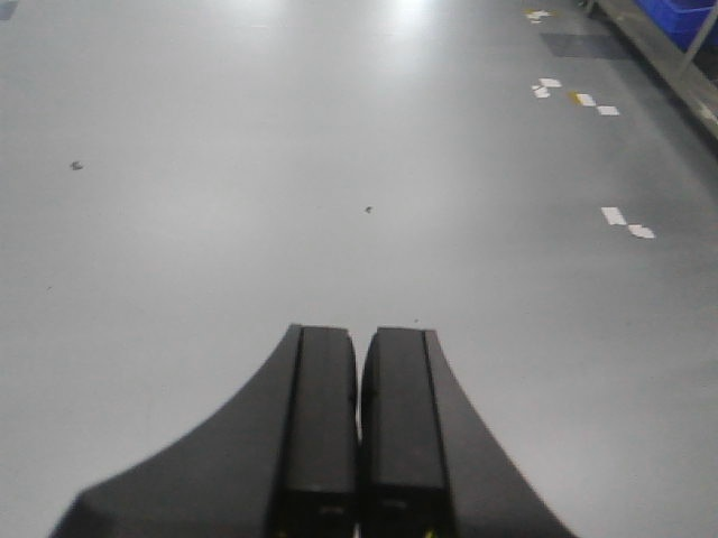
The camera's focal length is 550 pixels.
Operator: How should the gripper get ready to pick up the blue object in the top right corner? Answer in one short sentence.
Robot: Move toward the top right to get a fuller view of it, then open the fingers before reaching for it.
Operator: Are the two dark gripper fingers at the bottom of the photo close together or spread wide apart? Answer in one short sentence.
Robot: The two gripper fingers are close together, with only a narrow gap between them.
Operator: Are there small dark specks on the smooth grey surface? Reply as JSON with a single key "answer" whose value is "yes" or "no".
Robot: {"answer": "yes"}
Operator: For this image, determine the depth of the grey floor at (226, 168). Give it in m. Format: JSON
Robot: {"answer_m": 1.50}
